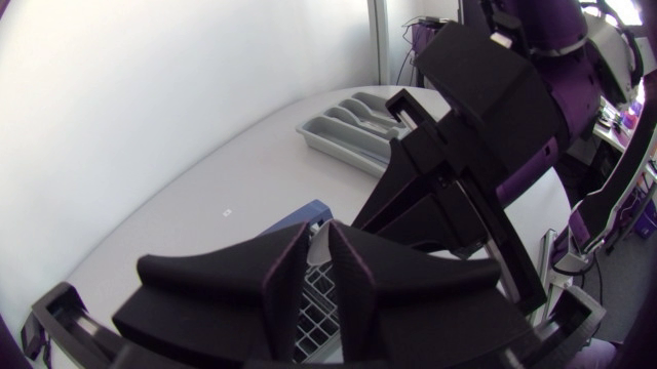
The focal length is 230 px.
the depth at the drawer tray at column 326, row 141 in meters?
0.535 m
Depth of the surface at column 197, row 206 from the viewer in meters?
0.511 m
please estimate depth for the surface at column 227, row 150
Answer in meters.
0.682 m
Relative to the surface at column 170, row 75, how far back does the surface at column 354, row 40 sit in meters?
0.527 m
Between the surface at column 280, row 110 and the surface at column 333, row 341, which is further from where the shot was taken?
the surface at column 280, row 110
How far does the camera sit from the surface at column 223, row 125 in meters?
0.702 m
